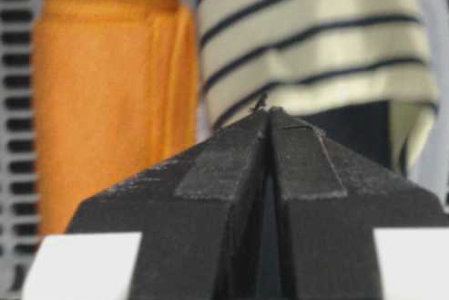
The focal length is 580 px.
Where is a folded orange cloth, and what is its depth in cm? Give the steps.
Pixel: (110, 110)
Opposite edges: (33, 106), (197, 98)
Apparent span = √((197 - 33)² + (106 - 98)²) = 164 px
Actual span ≈ 8.6 cm
Distance = focal length · actual span / apparent span = 580 · 8.6 / 164 = 30.4 cm
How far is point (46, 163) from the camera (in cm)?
30.1
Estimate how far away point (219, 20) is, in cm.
26.2
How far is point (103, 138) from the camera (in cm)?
28.8
